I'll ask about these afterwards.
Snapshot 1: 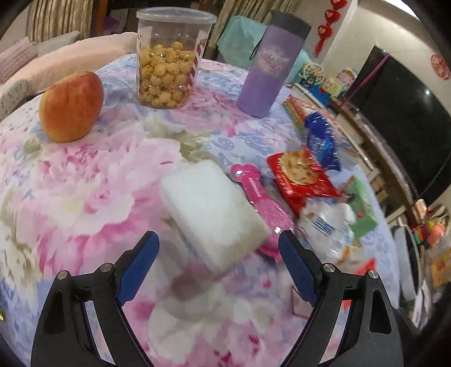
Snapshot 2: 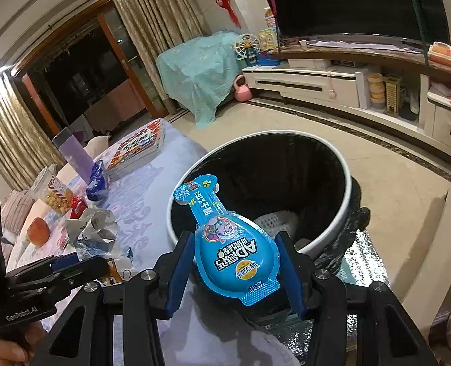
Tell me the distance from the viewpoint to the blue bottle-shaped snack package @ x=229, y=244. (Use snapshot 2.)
4.2 in.

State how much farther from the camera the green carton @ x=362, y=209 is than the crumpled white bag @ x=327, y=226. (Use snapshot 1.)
1.3 in.

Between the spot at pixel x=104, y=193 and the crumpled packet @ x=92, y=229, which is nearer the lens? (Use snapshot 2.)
The crumpled packet @ x=92, y=229.

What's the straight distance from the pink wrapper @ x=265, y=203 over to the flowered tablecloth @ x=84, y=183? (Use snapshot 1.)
6.6 in.

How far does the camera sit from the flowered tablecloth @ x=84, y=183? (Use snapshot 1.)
5.0 in.

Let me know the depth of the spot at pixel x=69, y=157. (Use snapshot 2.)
17.2 in.

